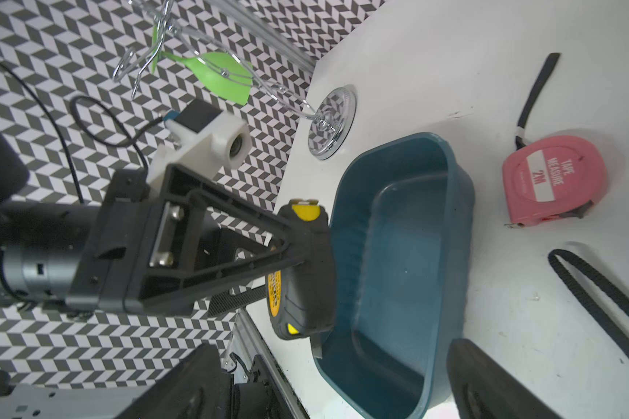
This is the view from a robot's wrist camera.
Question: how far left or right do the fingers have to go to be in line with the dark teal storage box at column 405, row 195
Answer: 10.8 cm right.

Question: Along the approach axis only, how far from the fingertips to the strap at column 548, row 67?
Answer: 18.4 cm.

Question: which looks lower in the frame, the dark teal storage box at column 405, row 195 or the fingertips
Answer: The fingertips.

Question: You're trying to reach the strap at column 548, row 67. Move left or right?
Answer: Right.

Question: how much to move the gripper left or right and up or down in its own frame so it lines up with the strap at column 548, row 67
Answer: 20.3 cm right; 9.7 cm up.

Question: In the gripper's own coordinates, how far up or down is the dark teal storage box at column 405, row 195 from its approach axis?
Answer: 3.1 cm down.

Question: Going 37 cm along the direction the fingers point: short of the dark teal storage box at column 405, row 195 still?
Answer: No.

